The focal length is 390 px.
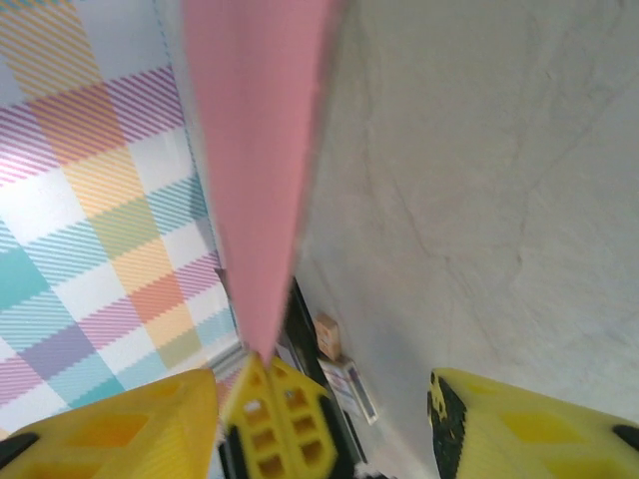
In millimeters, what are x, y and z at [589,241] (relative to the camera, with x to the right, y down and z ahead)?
(142, 1, 201)

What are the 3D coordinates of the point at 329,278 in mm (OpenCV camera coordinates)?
(17, 42, 438)

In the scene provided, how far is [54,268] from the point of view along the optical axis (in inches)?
22.54

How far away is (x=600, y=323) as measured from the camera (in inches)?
8.54

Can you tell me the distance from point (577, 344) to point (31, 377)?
0.764 meters

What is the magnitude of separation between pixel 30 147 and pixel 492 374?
55.8cm

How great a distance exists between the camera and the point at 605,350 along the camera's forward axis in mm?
222

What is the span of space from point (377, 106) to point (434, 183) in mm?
65

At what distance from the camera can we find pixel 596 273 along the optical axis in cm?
20.6

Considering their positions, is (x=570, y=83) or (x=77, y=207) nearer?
(x=570, y=83)

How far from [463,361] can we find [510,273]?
0.110 m

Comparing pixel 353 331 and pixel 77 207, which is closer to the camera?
pixel 353 331

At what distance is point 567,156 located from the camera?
0.190 meters

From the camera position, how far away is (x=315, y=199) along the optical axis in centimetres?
38.4

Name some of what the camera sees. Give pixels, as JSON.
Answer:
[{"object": "pink sheet", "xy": [260, 150]}]

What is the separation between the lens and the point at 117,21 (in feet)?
1.524

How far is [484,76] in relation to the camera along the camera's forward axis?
0.203 metres

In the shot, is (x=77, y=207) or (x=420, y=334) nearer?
(x=420, y=334)
